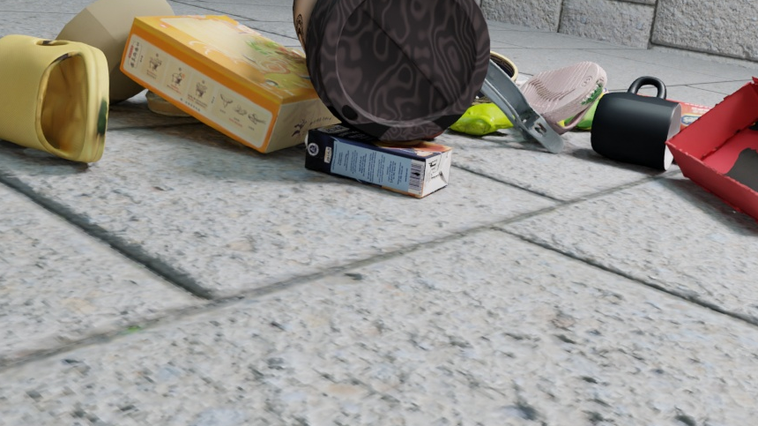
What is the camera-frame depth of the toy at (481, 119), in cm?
105.7
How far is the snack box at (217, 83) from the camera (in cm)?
87.2
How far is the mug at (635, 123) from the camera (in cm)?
100.8
